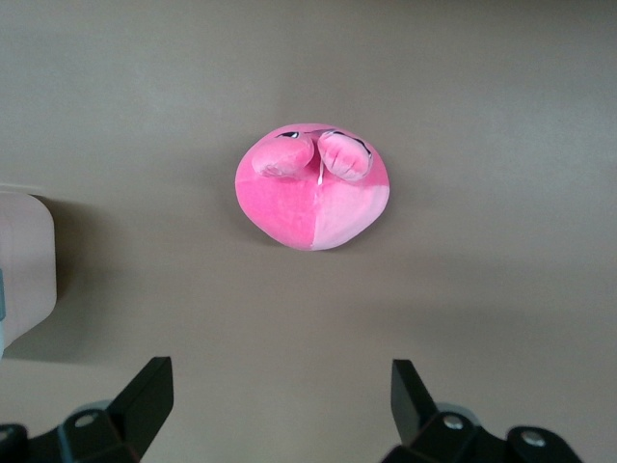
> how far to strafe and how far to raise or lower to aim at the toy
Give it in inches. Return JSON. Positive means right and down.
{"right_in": 0.6, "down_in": -3.1}
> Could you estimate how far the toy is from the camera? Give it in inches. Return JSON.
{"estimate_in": 15.1}
